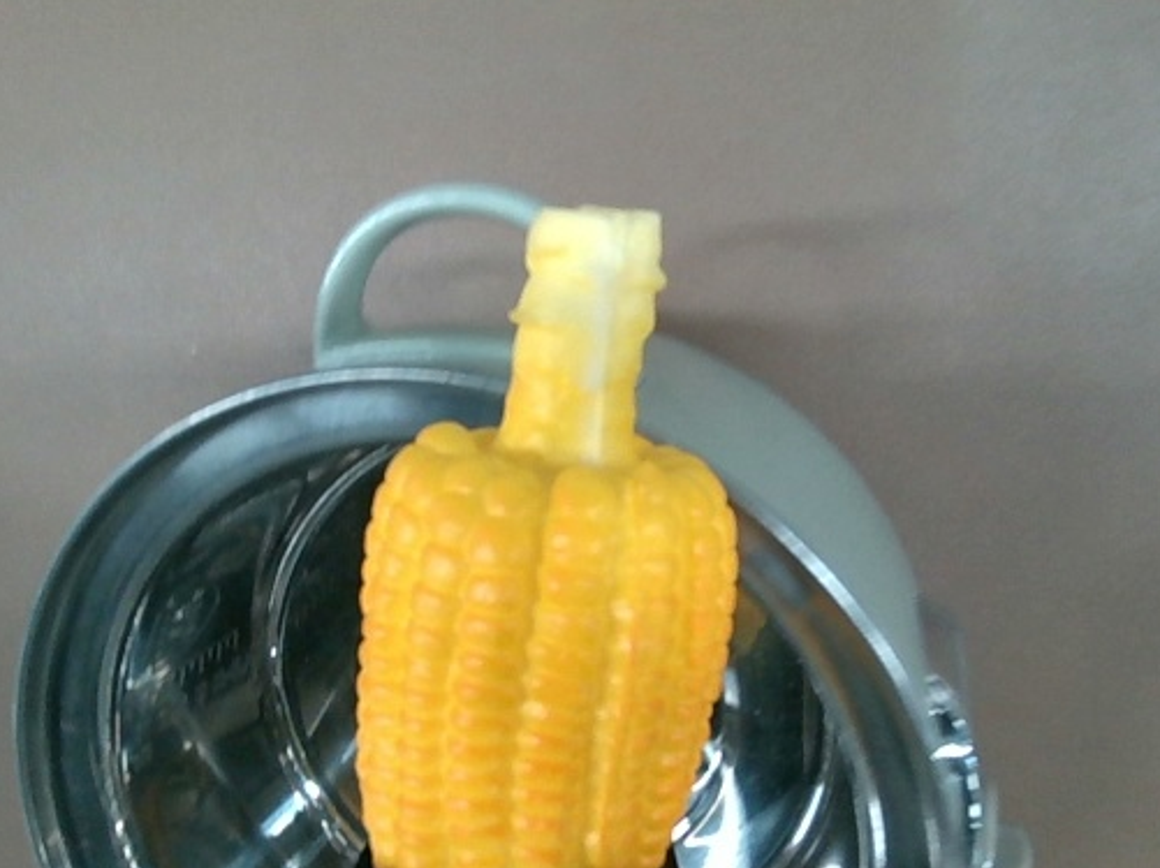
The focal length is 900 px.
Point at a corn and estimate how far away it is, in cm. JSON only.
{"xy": [549, 572], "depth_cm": 10.5}
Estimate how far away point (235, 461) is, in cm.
20.0
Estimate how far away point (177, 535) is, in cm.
21.5
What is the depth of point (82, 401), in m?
0.358
